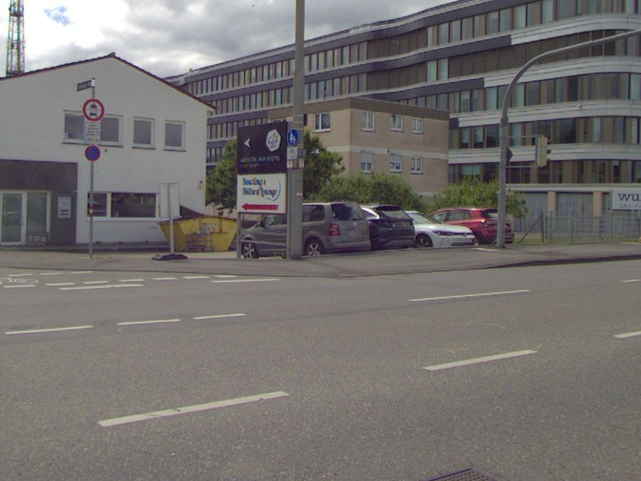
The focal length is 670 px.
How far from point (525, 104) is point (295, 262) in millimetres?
53386

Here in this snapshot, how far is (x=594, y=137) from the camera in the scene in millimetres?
60473

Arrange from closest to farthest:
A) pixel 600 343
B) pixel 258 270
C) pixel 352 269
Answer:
1. pixel 600 343
2. pixel 258 270
3. pixel 352 269

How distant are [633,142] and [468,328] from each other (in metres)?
59.0

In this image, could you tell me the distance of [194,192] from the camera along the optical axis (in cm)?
3335

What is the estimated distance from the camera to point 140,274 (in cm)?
1258

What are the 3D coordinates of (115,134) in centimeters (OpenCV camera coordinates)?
(-954, -472, 3016)

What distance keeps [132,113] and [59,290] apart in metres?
22.4

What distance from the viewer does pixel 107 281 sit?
1135 centimetres

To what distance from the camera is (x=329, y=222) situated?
18203 mm

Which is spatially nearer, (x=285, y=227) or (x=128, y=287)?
(x=128, y=287)

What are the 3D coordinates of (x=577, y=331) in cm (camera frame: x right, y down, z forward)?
(276, 94, 809)

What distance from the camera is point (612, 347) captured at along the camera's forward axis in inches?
285

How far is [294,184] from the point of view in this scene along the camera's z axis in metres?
16.8

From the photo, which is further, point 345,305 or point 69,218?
point 69,218

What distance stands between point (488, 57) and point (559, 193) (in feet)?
78.8

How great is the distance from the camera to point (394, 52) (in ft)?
245

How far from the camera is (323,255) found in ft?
55.9

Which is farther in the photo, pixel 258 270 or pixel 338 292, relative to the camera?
pixel 258 270

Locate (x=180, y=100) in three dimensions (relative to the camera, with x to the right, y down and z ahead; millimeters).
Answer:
(-6934, -6638, 32411)

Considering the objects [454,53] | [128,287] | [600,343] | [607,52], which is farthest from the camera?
[454,53]

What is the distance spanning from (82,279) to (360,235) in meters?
8.97

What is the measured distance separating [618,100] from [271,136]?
1989 inches
